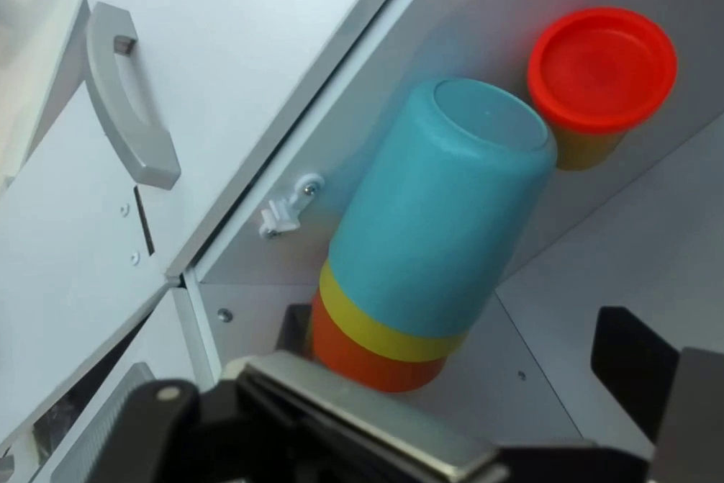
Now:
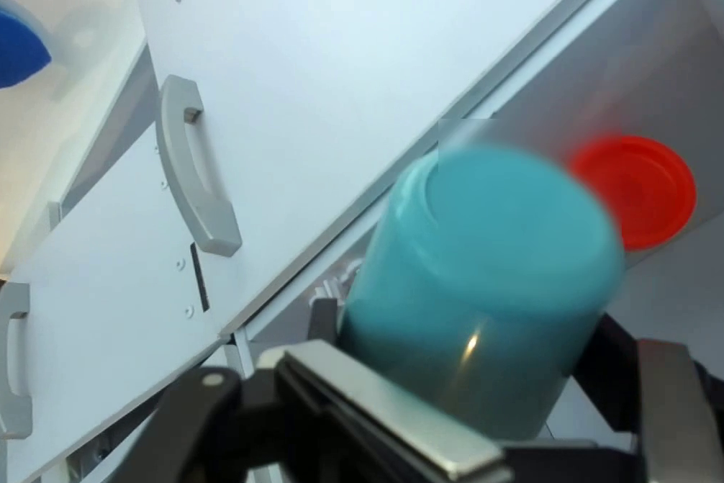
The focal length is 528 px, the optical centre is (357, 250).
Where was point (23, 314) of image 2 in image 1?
out of view
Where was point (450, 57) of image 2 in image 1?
out of view
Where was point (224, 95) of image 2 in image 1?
[157, 18]
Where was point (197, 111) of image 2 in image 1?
[131, 41]
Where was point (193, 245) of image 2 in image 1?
[136, 188]
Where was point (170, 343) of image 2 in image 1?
[118, 295]
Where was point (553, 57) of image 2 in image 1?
out of view
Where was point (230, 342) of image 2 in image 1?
[180, 285]
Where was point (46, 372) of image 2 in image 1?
[1, 345]
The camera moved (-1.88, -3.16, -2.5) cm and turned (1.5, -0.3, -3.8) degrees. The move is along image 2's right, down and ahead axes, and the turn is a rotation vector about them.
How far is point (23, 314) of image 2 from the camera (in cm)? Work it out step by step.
Same point in image 1: out of view, so can't triangulate
Depth by eye: about 43.3 cm
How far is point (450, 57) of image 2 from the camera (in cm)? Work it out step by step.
Same point in image 1: out of view, so can't triangulate
Depth by eye: about 19.2 cm
